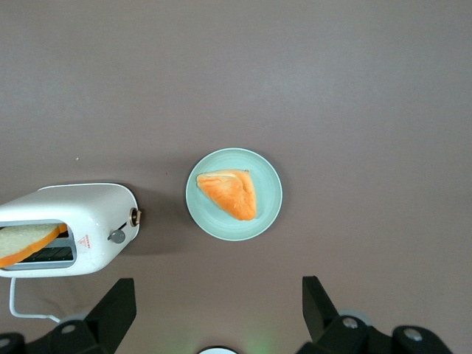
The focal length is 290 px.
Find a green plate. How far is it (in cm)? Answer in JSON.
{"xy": [215, 221], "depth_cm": 61.7}
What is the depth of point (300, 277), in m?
0.652
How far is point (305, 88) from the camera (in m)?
0.566
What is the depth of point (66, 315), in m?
0.685
